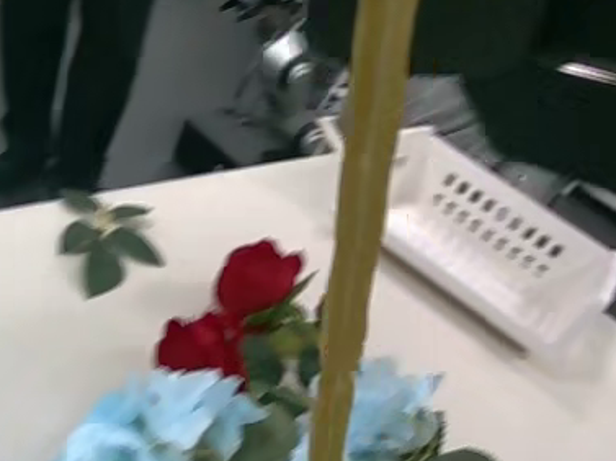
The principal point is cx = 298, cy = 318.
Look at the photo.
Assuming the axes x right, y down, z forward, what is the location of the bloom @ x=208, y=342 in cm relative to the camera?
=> (-6.3, 1.6, 44.7)
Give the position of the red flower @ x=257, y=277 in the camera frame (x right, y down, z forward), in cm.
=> (-3.5, -3.5, 53.9)
